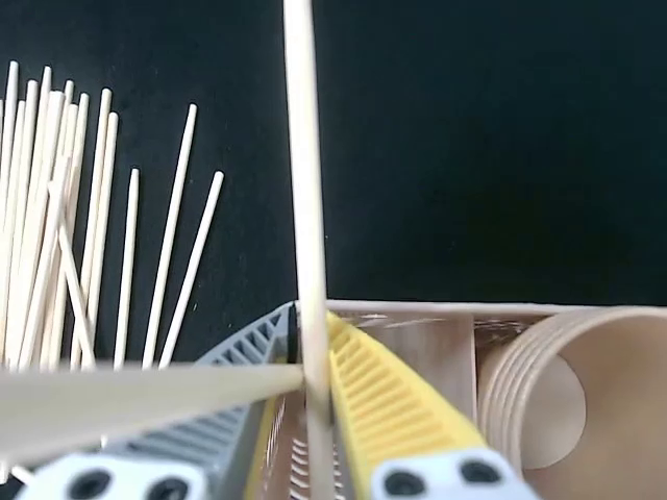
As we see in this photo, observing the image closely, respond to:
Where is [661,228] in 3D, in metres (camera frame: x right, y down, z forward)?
(0.238, -0.011, 0.333)

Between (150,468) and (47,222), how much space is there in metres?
0.284

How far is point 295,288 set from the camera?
31.7 centimetres

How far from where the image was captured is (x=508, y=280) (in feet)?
1.051

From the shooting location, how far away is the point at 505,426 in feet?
0.436

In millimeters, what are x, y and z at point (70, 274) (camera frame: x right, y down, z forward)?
(-159, 19, 302)

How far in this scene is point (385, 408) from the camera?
95mm

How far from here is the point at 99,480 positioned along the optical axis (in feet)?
0.237

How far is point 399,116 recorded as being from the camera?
1.121 feet

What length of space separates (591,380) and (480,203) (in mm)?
152

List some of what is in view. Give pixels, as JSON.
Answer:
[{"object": "pale blurred bar", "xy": [147, 400]}]

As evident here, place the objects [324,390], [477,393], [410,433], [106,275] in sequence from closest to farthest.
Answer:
[410,433] → [324,390] → [477,393] → [106,275]

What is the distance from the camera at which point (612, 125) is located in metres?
0.347

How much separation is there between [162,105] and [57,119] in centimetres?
6.9

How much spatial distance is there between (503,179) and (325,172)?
4.94 inches

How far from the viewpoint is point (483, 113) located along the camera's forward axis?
34.4cm

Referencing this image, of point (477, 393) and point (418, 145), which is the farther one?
point (418, 145)

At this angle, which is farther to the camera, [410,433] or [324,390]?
[324,390]
